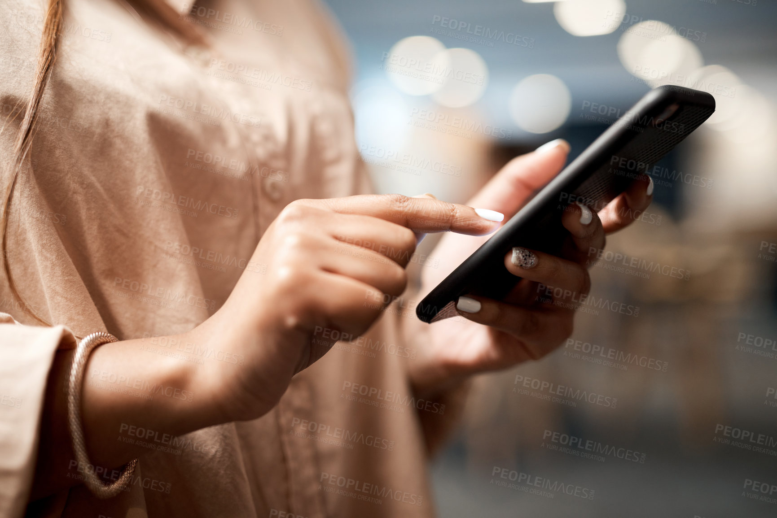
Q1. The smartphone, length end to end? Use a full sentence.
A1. Along its longest axis, the smartphone measures 15.9 centimetres.

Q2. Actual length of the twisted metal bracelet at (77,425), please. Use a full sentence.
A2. Physically, the twisted metal bracelet at (77,425) is about 5.9 centimetres in length.

